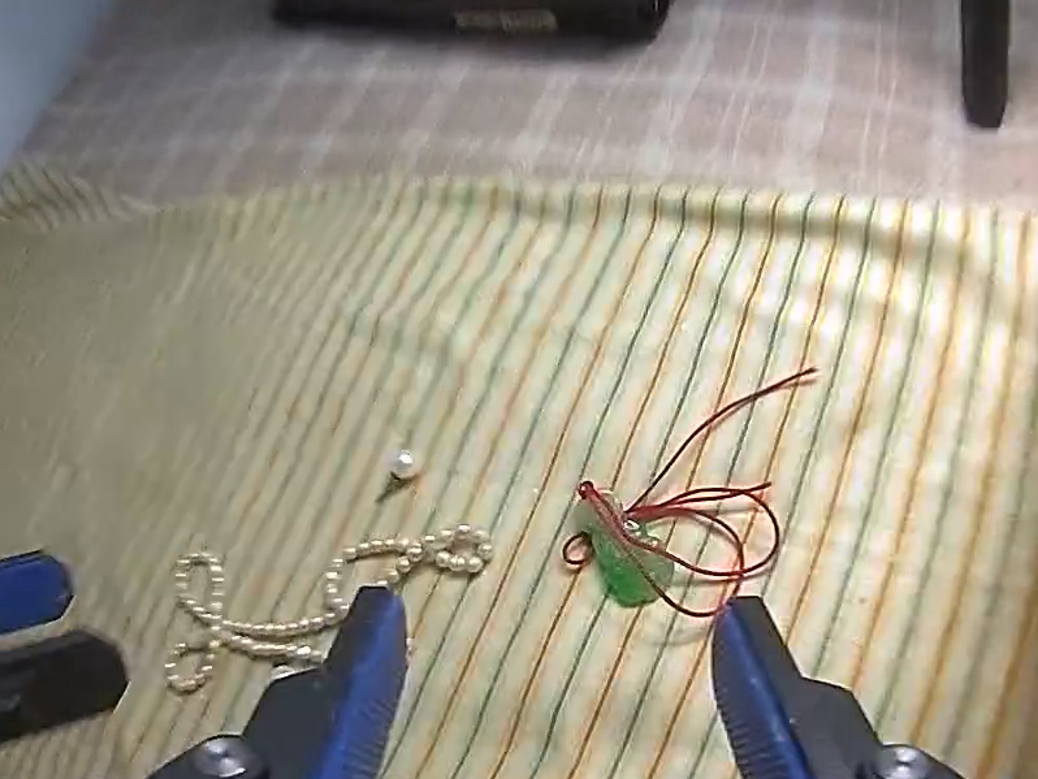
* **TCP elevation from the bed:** 7 centimeters
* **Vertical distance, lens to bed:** 19 centimeters
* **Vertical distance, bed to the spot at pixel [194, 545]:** 0 centimeters
